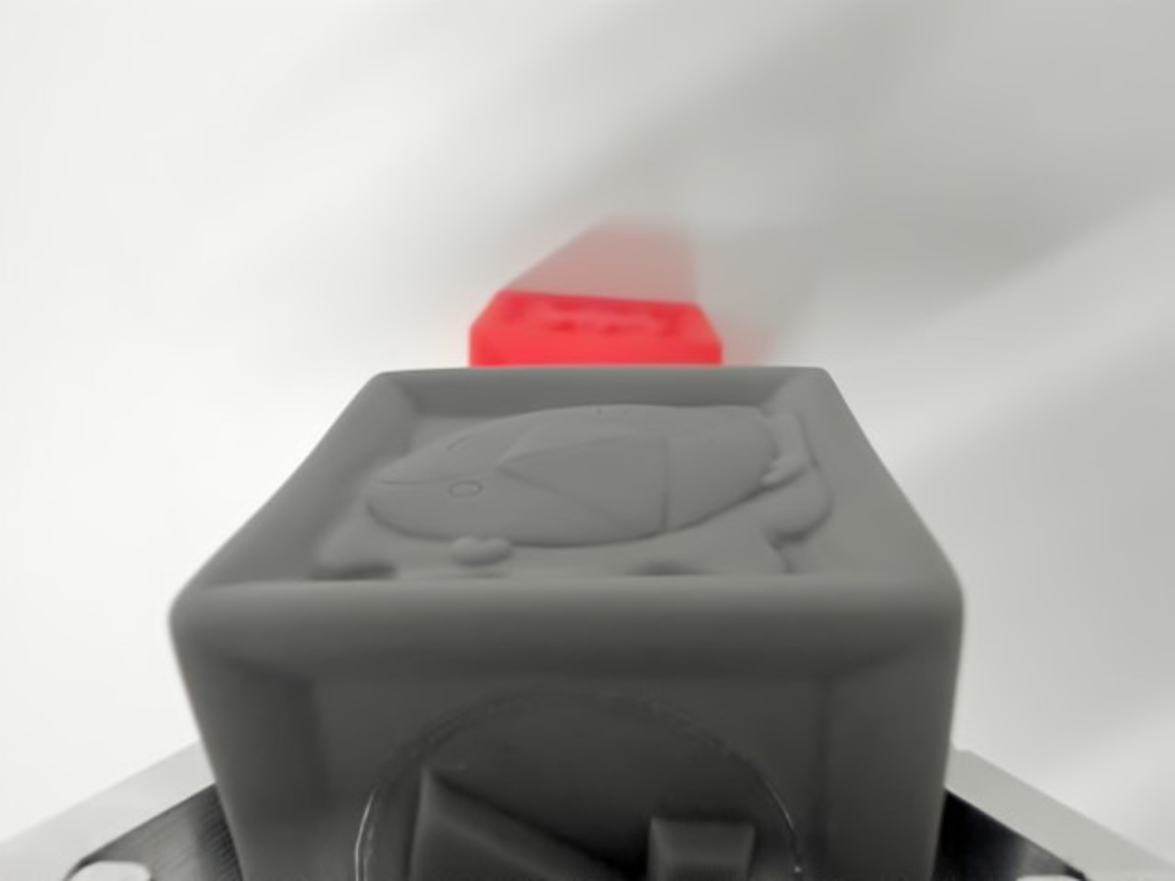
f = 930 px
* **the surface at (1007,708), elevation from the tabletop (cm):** 0.0
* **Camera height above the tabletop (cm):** 24.5
